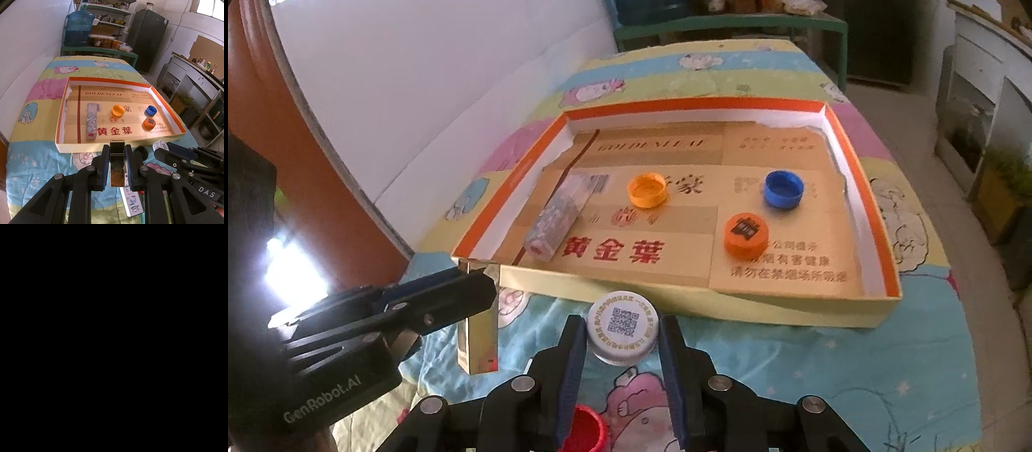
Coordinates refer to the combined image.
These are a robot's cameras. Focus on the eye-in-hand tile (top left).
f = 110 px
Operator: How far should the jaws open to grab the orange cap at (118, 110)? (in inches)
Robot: 1.2 in
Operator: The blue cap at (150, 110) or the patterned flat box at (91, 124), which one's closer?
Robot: the patterned flat box
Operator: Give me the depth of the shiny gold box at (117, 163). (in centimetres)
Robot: 11.2 cm
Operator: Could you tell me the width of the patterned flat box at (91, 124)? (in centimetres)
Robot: 2.0 cm
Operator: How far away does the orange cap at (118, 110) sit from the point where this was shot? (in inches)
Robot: 10.2 in
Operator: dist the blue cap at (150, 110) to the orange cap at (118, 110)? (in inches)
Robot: 4.2 in
